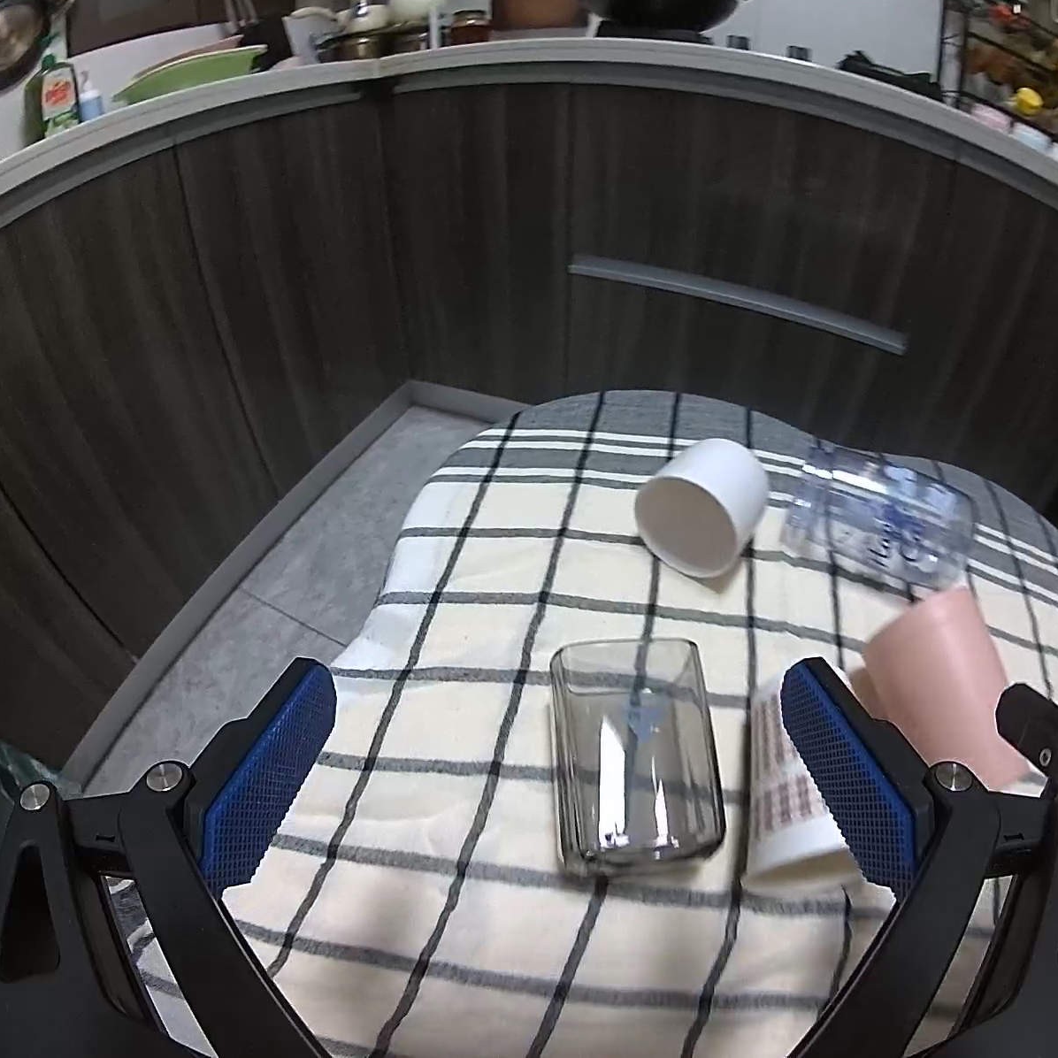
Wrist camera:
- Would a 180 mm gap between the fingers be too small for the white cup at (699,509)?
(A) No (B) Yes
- (A)
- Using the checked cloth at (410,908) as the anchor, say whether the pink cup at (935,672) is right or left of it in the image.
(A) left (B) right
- (B)
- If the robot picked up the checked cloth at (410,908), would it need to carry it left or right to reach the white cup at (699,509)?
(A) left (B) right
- (B)
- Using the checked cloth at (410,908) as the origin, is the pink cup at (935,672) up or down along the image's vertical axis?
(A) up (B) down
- (A)
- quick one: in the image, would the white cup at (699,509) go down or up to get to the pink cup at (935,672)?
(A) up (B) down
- (B)
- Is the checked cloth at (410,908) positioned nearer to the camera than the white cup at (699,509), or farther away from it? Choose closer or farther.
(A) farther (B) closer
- (B)
